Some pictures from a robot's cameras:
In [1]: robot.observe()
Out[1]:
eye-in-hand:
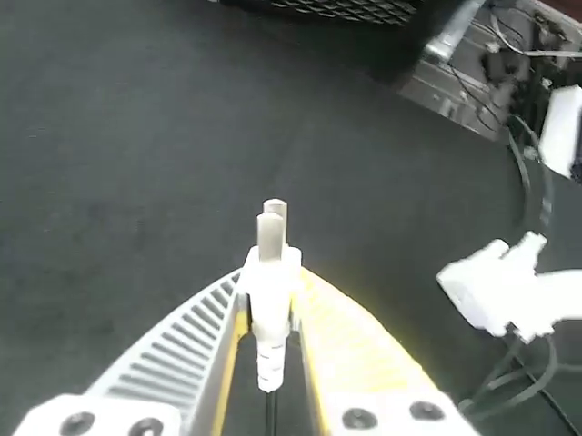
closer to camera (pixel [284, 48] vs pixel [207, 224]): Pixel [207, 224].
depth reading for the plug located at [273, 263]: 117mm.
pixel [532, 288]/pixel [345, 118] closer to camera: Pixel [532, 288].
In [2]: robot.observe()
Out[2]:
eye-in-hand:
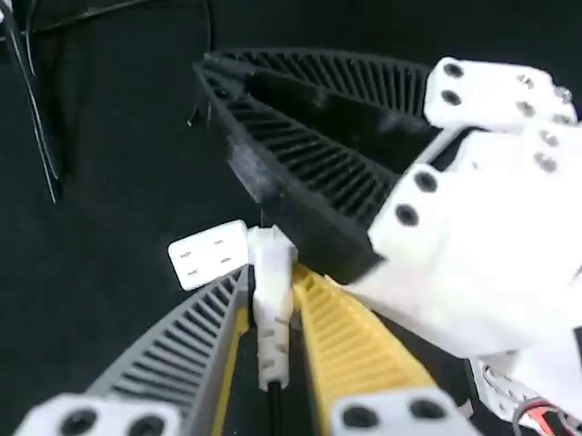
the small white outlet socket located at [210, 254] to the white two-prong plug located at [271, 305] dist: 143mm.
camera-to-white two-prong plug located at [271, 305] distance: 121mm.
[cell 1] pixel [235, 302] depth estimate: 109mm.
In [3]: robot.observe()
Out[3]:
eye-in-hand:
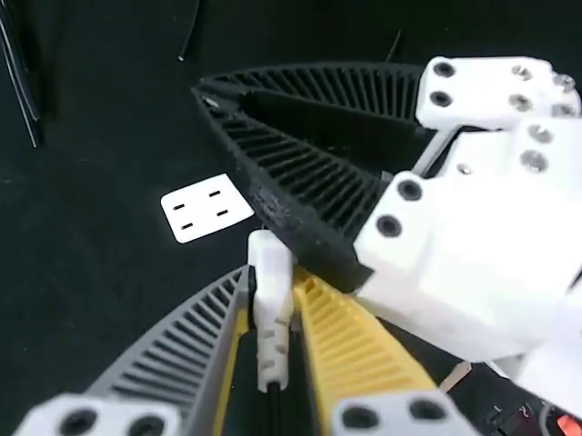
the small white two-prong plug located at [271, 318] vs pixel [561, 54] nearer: The small white two-prong plug located at [271, 318].
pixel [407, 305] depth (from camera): 103mm.
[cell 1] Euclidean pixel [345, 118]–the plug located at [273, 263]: 250mm.
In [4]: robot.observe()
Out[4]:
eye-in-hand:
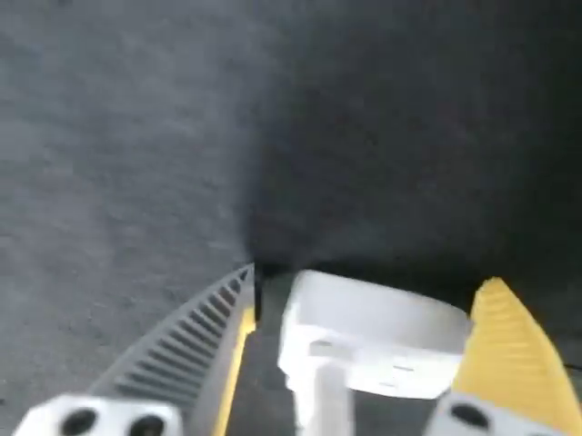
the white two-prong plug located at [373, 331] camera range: 106mm.
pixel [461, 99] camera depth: 75mm.
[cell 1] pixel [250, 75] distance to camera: 337mm.
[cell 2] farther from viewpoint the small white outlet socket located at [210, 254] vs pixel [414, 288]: The small white outlet socket located at [210, 254].
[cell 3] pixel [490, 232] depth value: 91mm.
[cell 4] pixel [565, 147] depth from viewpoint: 79mm.
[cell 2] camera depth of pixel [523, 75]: 117mm.
